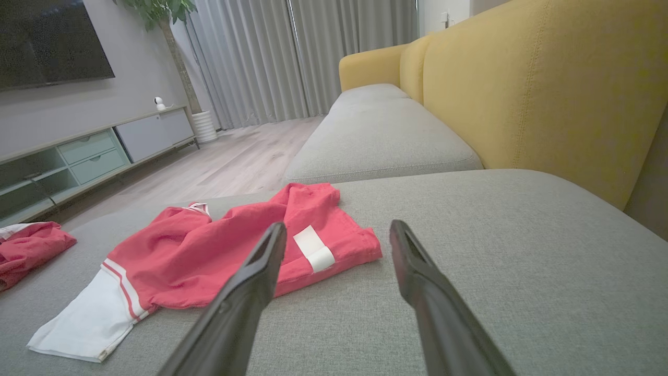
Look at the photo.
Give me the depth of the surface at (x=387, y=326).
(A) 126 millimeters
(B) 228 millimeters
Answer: (B) 228 millimeters
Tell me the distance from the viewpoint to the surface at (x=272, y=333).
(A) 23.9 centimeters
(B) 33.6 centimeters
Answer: (A) 23.9 centimeters
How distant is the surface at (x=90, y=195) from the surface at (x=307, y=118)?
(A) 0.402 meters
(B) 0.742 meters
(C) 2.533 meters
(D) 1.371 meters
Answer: (C) 2.533 meters
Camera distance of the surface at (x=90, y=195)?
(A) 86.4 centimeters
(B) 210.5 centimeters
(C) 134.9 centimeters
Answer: (B) 210.5 centimeters
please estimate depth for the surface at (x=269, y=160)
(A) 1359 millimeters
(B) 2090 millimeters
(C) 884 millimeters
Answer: (B) 2090 millimeters
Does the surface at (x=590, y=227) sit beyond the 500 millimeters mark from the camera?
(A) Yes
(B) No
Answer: (B) No
